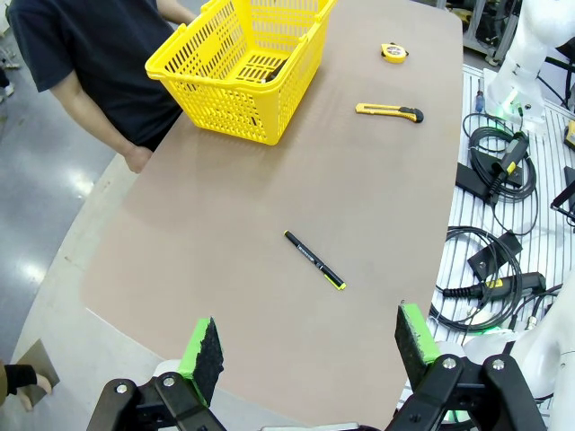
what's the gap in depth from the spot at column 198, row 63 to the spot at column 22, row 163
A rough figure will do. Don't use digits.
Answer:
one thousand three hundred sixty-two millimetres
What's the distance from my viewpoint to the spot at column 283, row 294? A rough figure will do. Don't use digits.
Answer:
five hundred millimetres
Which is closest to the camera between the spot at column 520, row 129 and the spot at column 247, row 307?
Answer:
the spot at column 247, row 307
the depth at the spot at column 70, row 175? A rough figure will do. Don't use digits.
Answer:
one thousand eight hundred thirty-five millimetres
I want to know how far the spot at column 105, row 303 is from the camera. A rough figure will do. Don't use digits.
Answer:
five hundred twelve millimetres
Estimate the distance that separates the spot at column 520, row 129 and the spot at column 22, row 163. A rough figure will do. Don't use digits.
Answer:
three thousand fifty millimetres
